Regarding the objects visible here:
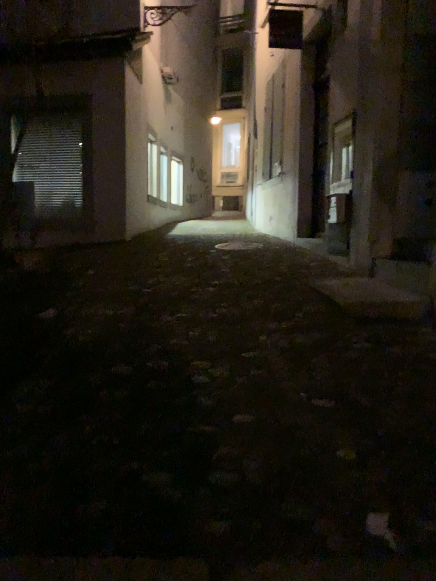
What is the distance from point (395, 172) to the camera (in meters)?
4.47

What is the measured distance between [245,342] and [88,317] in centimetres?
111

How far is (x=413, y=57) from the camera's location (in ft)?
14.2

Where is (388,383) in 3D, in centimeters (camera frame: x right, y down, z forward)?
(89, 52, 250)

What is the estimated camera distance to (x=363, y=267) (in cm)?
466

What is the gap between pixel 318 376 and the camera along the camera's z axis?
256cm

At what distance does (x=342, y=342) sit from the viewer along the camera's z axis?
9.80 feet

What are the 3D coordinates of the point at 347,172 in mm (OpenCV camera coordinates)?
(1340, -1148, 4941)

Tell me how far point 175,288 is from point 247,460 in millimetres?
2386

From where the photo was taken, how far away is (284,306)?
3.65m

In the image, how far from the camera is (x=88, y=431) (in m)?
2.00

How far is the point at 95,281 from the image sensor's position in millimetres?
4355

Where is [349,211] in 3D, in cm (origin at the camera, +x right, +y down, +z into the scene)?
(136, -75, 492)

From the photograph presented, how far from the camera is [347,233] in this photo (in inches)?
196

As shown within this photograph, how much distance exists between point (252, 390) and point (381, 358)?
0.85 m

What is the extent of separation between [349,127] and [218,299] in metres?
2.37
